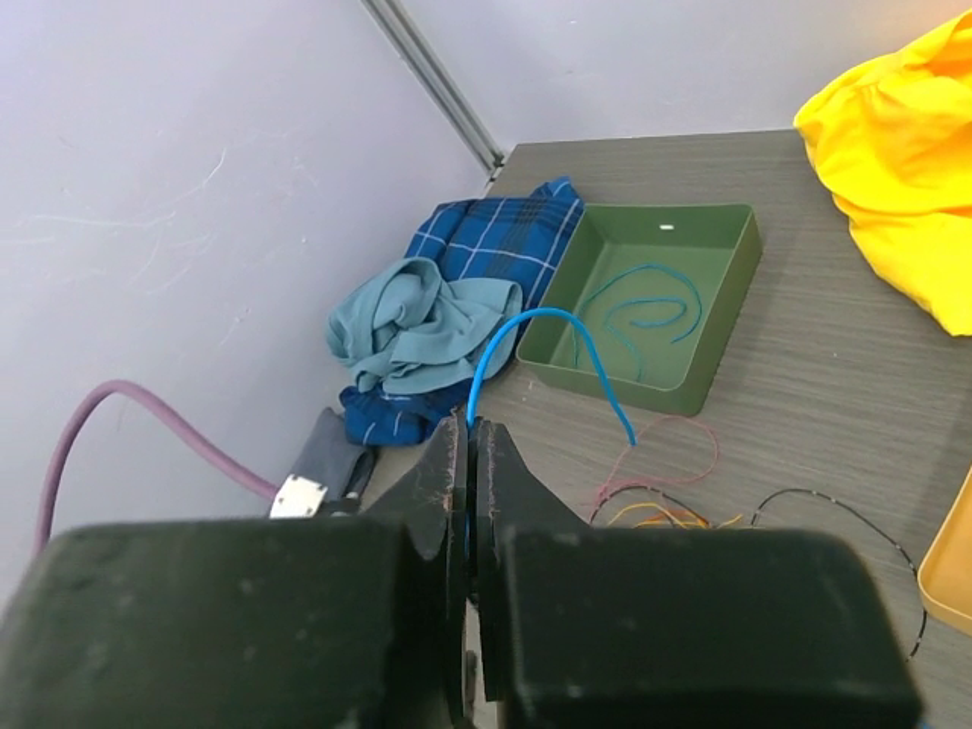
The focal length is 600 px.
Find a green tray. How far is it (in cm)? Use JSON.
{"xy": [710, 243], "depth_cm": 61.3}
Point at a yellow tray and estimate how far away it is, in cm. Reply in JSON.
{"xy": [946, 565], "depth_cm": 38.9}
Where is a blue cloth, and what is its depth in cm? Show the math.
Pixel: (410, 333)
Opposite edges: (353, 373), (493, 279)
Size in the image = √((493 − 353)² + (373 − 279)²) = 169 px
Physical size ≈ 19.4 cm
Distance from the camera = focal length × physical size / size in the image = 600 × 19.4 / 169 = 68.9 cm
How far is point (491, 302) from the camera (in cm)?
66.6
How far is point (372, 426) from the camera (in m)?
0.692
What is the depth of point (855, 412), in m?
0.468
